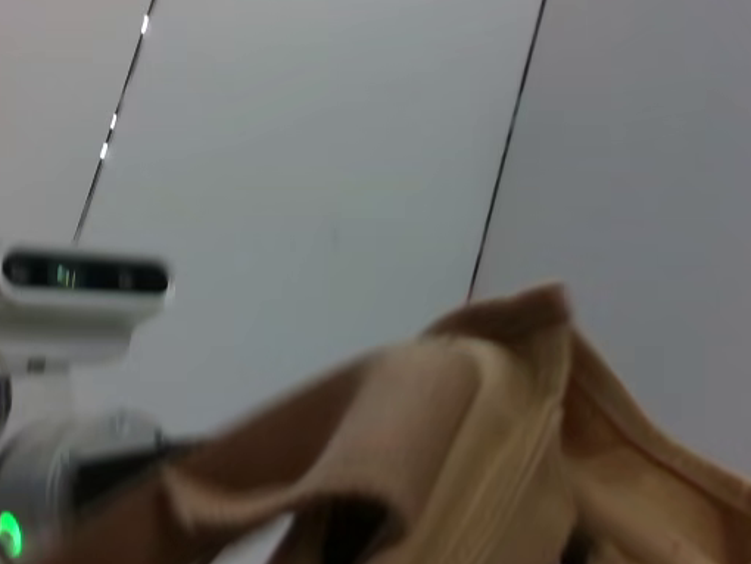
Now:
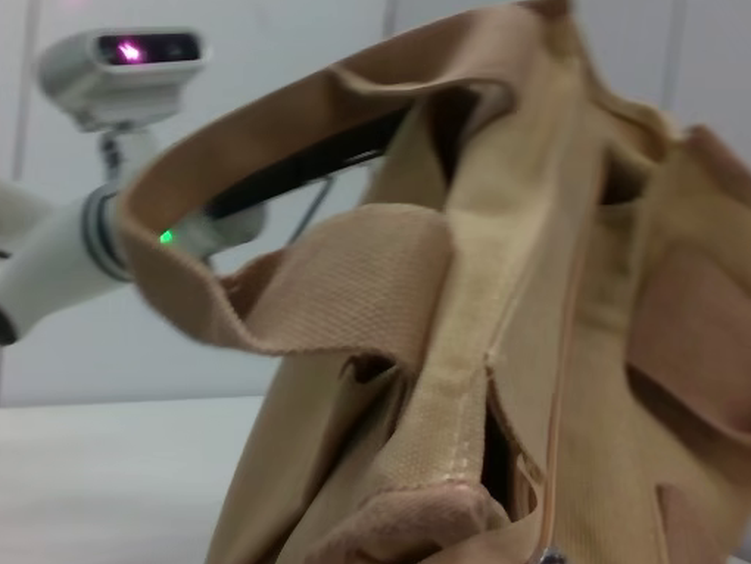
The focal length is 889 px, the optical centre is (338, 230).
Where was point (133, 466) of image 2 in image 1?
out of view
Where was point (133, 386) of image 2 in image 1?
out of view
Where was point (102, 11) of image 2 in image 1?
[173, 189]
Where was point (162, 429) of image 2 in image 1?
out of view
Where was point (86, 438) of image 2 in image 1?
out of view
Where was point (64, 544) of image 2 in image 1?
out of view
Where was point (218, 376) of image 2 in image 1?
out of view
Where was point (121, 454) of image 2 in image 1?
out of view
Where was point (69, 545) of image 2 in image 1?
out of view
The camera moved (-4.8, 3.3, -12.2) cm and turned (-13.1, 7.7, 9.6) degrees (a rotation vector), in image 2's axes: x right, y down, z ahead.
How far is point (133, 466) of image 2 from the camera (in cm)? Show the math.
Match in image 1: out of view, so can't triangulate
Depth: about 78.5 cm
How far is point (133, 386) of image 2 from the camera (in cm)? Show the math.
Match in image 1: out of view, so can't triangulate
Depth: about 98.5 cm
